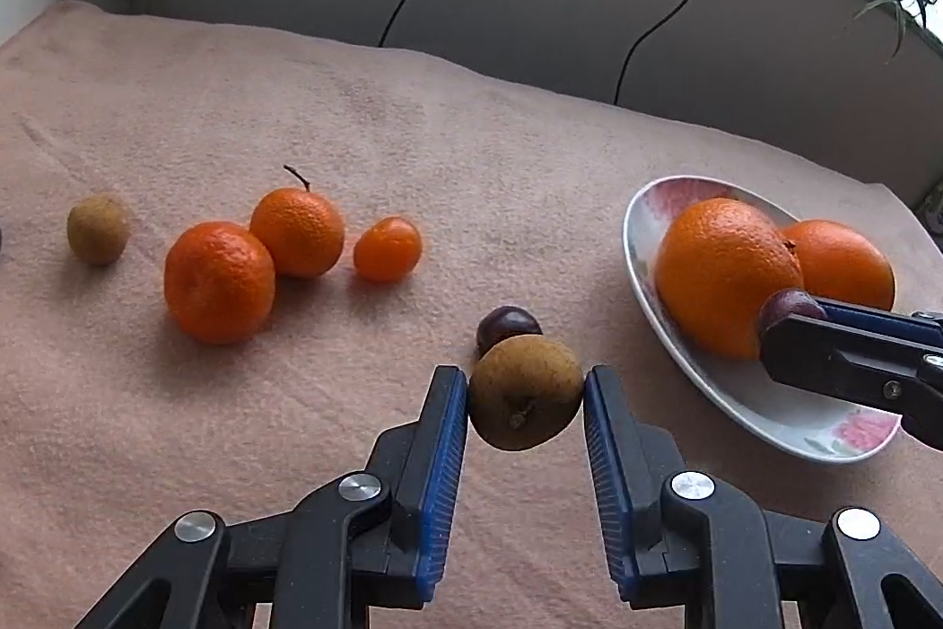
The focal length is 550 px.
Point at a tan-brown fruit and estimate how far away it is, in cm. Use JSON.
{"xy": [527, 393], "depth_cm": 11.3}
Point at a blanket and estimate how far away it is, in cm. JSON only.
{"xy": [88, 451], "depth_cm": 12.0}
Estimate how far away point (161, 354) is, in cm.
15.6
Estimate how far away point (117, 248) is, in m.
0.17
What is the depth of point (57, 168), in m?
0.18
